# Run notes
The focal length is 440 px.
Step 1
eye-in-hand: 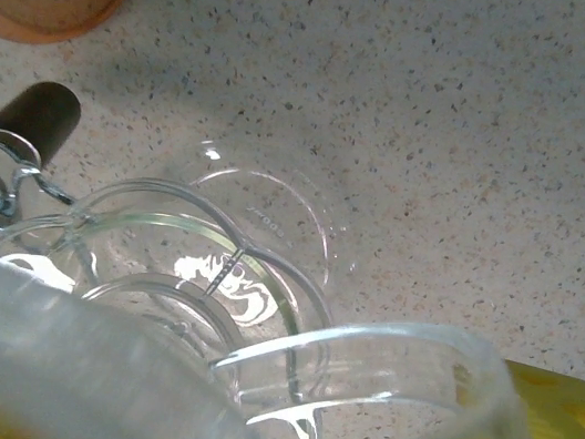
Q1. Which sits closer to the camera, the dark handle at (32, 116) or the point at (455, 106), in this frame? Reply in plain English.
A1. Going with the dark handle at (32, 116).

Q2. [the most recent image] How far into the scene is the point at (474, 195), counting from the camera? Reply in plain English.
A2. The camera is 0.21m from the point at (474, 195).

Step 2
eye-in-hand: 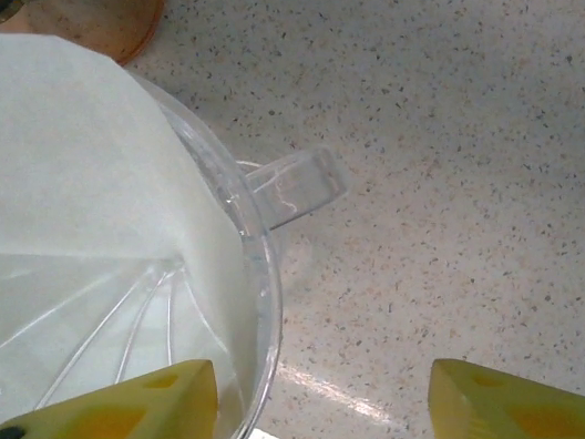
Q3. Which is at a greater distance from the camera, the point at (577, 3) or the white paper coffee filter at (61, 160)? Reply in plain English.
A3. It would be the point at (577, 3).

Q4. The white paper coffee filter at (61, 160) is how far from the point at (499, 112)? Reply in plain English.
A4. Looks like 0.24m.

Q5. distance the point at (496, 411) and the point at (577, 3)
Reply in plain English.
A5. Somewhere around 0.28m.

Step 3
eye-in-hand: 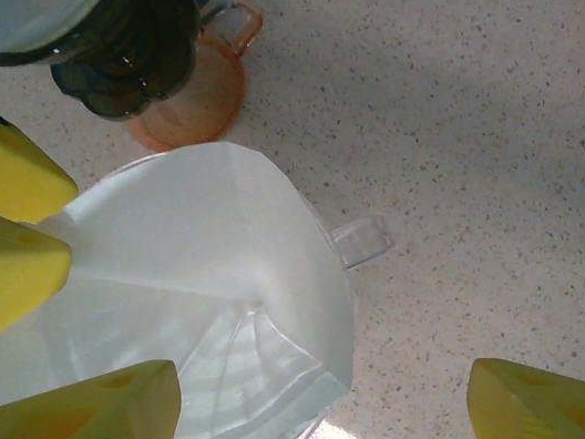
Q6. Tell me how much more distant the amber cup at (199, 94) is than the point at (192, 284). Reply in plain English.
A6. Just about 0.17m.

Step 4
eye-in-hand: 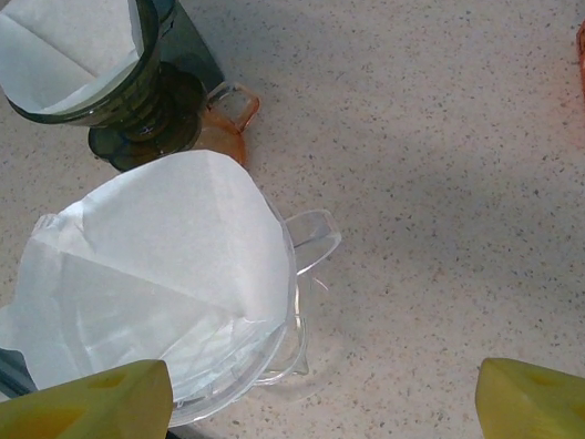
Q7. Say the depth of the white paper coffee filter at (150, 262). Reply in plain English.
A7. 0.19m or so.

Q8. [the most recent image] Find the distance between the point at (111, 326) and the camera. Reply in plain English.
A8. It's 0.19m away.

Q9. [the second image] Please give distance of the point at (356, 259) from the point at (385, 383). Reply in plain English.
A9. Looks like 0.08m.

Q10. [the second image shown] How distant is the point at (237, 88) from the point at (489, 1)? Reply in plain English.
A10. 0.16m or so.

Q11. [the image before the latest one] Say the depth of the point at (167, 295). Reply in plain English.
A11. That's 0.17m.

